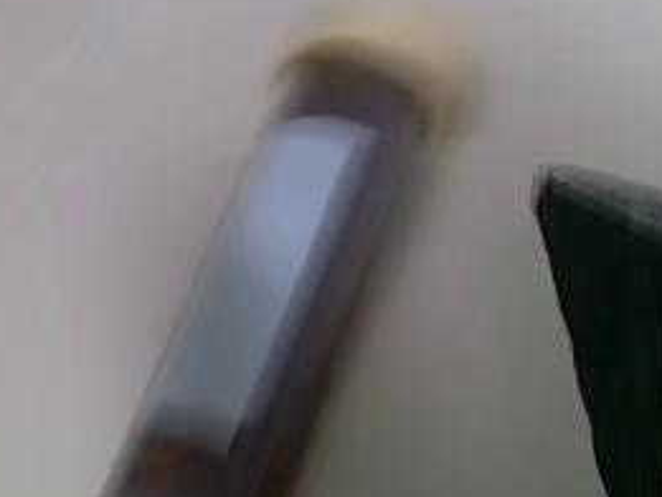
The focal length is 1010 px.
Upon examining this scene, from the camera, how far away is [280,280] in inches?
6.51

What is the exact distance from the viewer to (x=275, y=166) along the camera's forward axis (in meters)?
0.177

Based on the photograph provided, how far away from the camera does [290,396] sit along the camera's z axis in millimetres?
157

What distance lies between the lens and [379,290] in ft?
0.625

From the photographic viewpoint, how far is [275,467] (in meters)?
0.154

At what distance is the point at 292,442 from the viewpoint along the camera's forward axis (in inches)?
6.84
